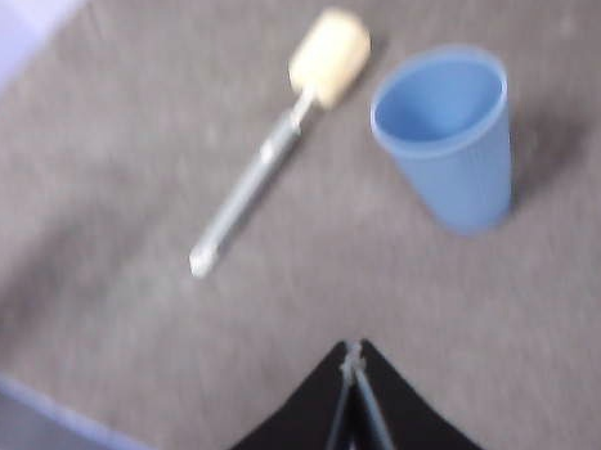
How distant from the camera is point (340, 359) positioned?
0.117m

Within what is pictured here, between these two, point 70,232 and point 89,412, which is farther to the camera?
point 70,232

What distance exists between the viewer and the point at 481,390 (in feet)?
1.107

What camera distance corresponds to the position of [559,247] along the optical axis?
1.198 feet

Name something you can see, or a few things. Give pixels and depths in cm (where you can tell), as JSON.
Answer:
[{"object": "cup brush", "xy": [277, 133], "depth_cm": 52.5}, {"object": "pale floor strip", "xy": [22, 431]}]

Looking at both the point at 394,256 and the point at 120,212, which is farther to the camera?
the point at 120,212

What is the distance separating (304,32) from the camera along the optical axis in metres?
0.627

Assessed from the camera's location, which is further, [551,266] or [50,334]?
[50,334]

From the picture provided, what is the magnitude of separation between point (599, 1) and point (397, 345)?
1.090 feet

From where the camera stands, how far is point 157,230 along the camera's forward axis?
55.1 centimetres

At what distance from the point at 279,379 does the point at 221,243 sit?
14.2 centimetres

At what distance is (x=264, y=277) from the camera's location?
18.24 inches

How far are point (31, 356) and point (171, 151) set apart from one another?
232 millimetres

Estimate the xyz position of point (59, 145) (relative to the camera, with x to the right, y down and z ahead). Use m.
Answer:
(-0.278, -0.092, 0.712)

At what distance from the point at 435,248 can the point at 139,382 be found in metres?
0.249

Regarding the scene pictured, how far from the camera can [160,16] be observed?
2.604 feet

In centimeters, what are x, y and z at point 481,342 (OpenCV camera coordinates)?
(11.3, 7.4, 35.3)

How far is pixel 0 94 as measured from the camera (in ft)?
2.855
